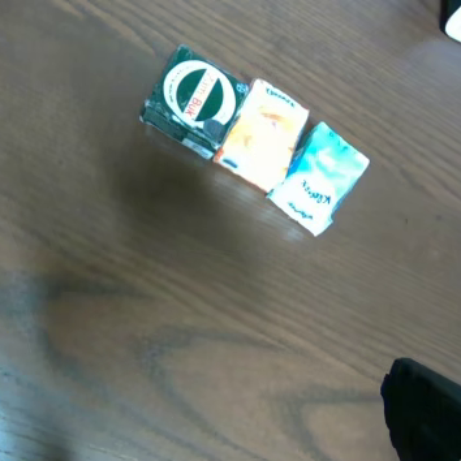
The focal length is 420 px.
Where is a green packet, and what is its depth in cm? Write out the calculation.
Position in the image: (192, 104)
Endpoints: (159, 81), (232, 123)
Size in pixels = √((232 − 159)² + (123 − 81)²) = 84 px
Physical size ≈ 6.1 cm
Distance from the camera = focal length × physical size / size in pixels = 420 × 6.1 / 84 = 30.5 cm
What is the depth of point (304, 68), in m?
0.379
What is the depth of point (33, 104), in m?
0.296
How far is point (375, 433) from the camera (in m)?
0.313
